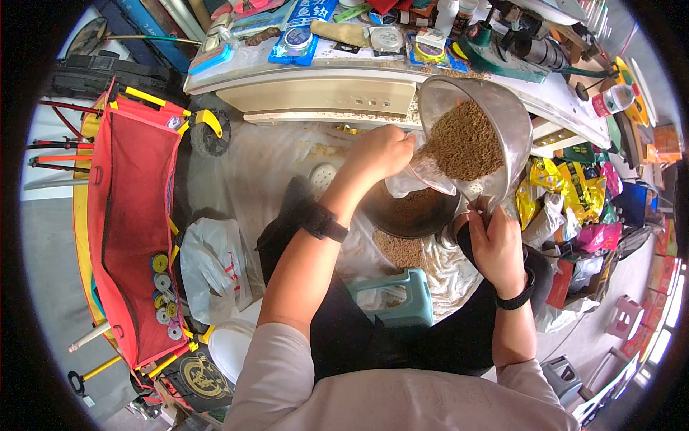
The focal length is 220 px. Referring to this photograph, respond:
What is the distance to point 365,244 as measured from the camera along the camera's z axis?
799mm

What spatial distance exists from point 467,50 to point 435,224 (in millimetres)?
587

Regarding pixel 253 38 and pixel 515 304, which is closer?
pixel 515 304

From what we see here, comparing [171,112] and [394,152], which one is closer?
[394,152]

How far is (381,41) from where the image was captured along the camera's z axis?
33.5 centimetres

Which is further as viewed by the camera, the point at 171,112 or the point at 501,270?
the point at 171,112

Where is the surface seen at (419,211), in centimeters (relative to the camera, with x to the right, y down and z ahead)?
(22.3, 0.0, 76.3)

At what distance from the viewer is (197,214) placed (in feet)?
2.857

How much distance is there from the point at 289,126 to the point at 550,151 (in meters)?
1.073

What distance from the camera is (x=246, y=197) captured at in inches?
32.84

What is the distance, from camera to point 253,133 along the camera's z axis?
32.23 inches

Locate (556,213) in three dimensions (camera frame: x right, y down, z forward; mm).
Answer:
(808, 9, 609)

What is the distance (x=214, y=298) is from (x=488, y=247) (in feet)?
3.048

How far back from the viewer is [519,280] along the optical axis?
222 millimetres

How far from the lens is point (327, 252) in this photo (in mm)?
269

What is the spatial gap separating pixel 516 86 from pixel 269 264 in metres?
0.590

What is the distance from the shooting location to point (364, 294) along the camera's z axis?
82.2cm

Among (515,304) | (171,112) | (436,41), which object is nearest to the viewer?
(515,304)

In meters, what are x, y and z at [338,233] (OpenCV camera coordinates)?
(-0.023, 0.027, 0.267)

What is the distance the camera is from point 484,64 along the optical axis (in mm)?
305

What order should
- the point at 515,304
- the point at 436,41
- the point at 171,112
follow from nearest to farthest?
the point at 515,304 < the point at 436,41 < the point at 171,112

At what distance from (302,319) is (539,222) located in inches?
35.49

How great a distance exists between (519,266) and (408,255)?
1.864 ft
